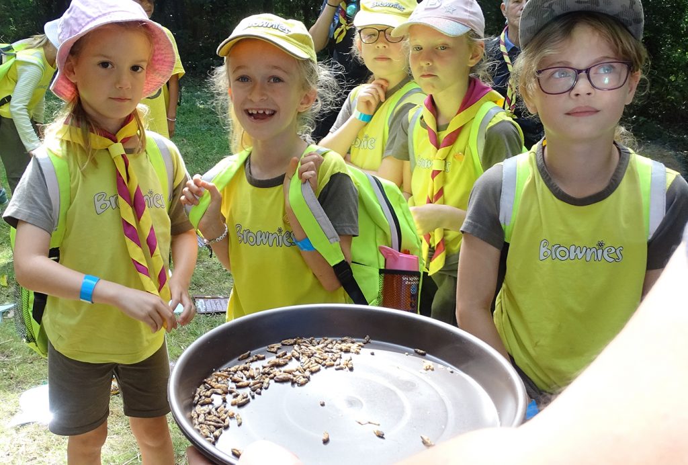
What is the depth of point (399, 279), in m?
2.379
